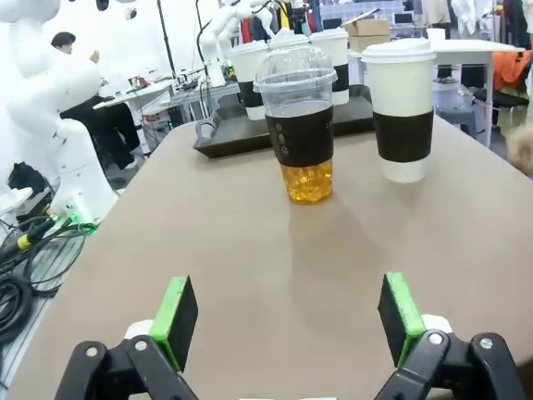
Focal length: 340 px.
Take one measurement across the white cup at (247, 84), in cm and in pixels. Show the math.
Physical size ≈ 15.9 cm
Opposite edges: (247, 43), (247, 114)
Size in the image = 114 - 43 = 71 px
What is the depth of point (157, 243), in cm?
37.2
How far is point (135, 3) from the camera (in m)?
2.164
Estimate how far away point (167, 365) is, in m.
0.080
